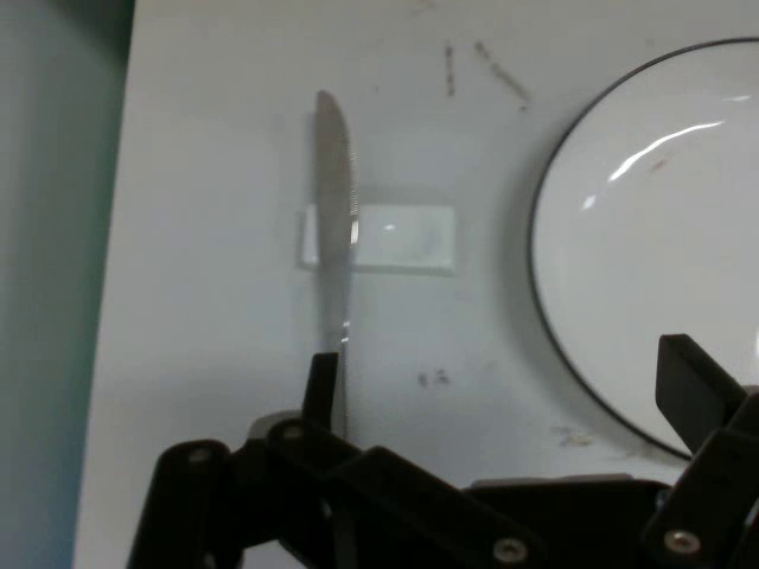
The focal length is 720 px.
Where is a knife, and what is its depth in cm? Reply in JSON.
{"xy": [336, 172], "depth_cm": 34.8}
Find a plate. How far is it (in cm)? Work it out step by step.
Pixel: (644, 234)
Endpoints: (644, 65), (644, 435)
Size in pixels = 435 − 65 = 370 px
Physical size ≈ 15.7 cm
Depth = focal length × physical size ÷ size in pixels = 720 × 15.7 ÷ 370 = 30.6 cm
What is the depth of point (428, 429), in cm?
33.7
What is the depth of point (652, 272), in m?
0.321
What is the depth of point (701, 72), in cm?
31.4
